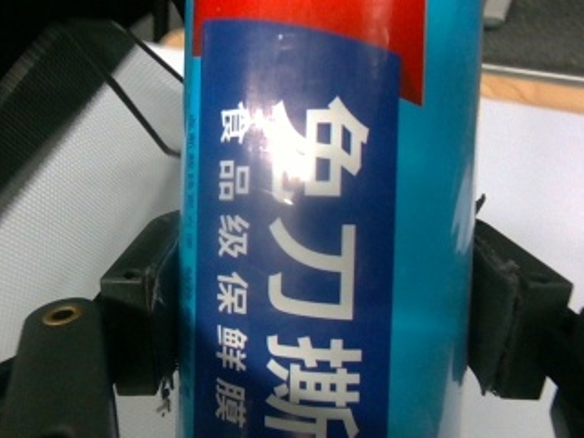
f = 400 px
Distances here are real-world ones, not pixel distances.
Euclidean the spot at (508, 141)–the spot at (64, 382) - 0.35 metres
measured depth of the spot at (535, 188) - 0.31 metres
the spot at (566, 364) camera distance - 0.06 metres
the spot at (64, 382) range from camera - 0.05 metres
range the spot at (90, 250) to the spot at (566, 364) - 0.37 metres
